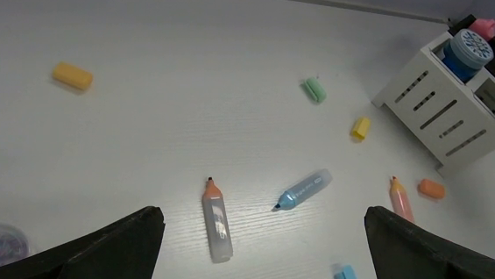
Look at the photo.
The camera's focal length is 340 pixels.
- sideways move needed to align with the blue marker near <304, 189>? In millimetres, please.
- right 44mm
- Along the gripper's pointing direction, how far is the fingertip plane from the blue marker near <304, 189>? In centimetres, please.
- 19.6cm
